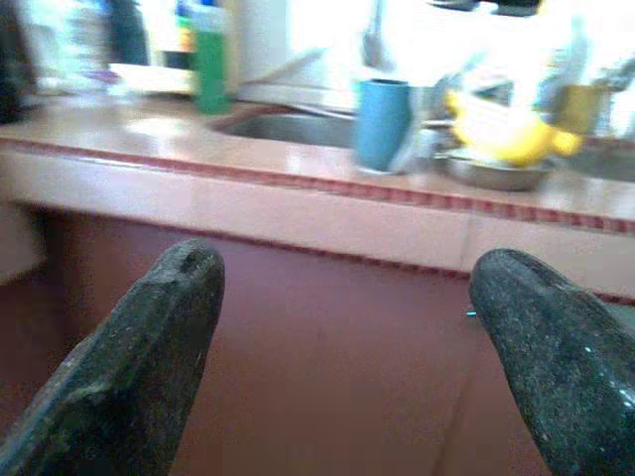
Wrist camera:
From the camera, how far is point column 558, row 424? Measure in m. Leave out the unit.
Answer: 0.069
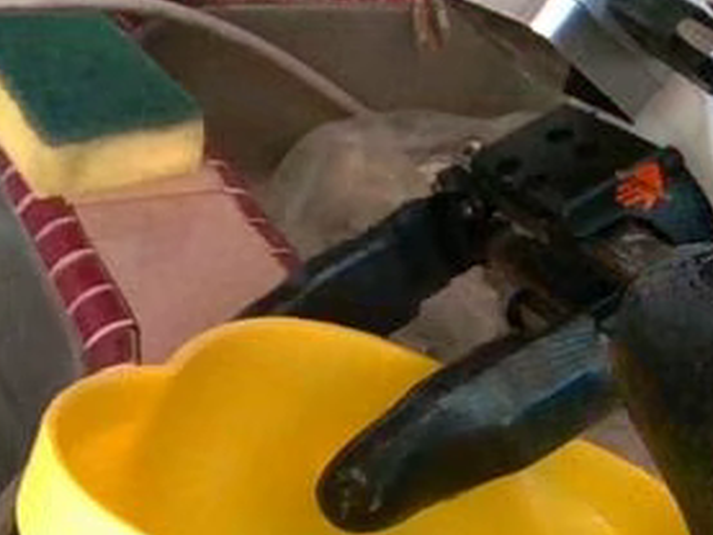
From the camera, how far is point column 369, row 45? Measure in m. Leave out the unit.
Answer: 0.635
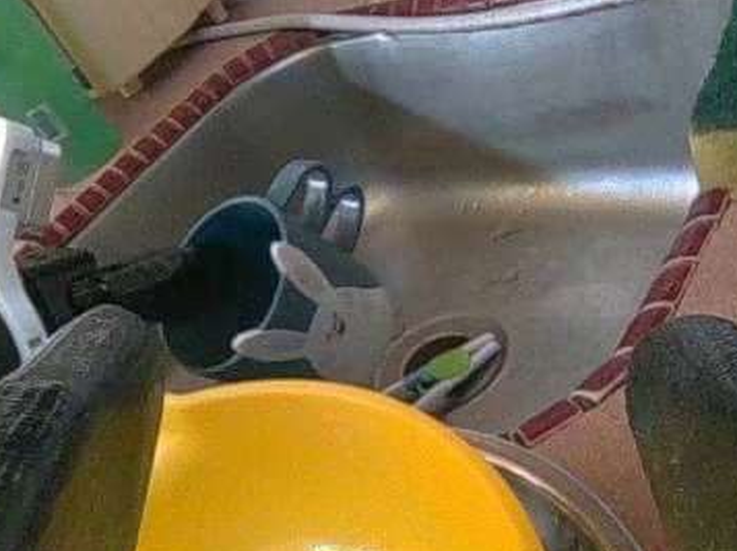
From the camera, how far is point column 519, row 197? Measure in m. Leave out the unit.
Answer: 0.564
